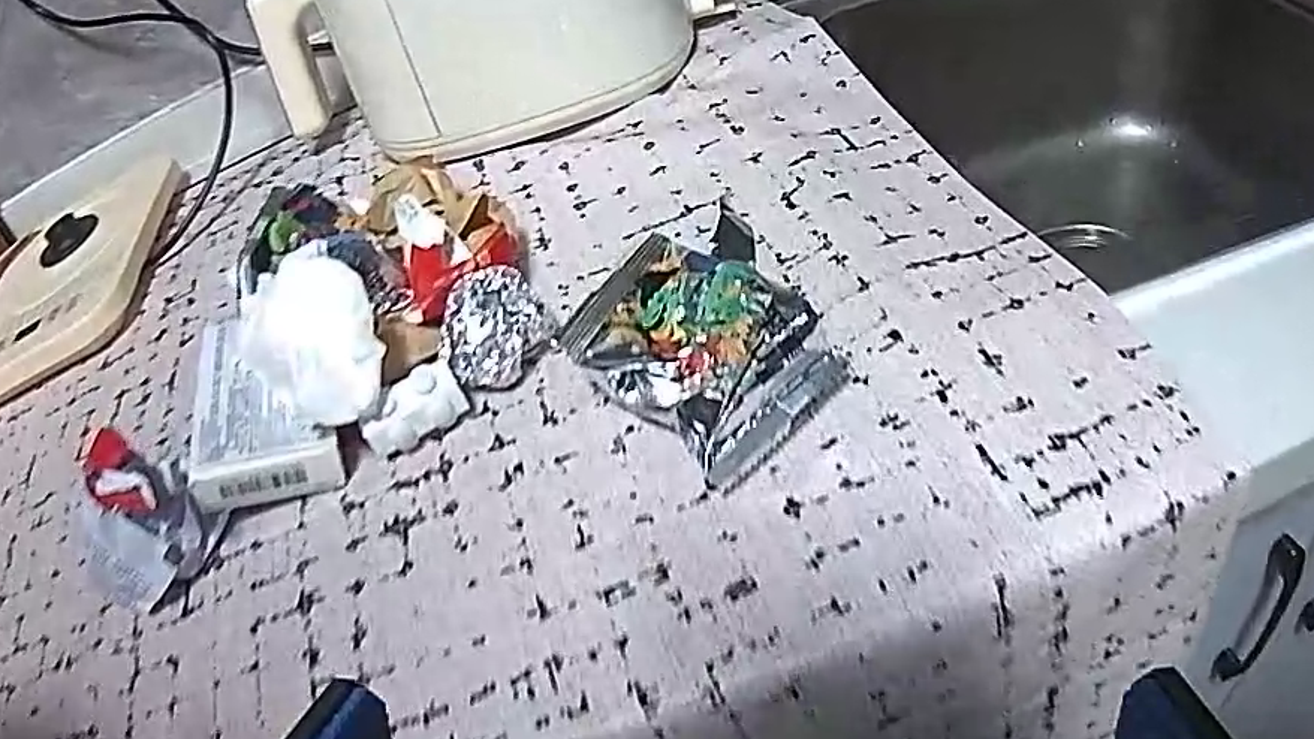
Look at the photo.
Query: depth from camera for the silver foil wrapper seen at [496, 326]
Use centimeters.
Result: approx. 34.7 cm
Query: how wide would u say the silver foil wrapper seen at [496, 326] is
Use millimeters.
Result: approx. 42 mm
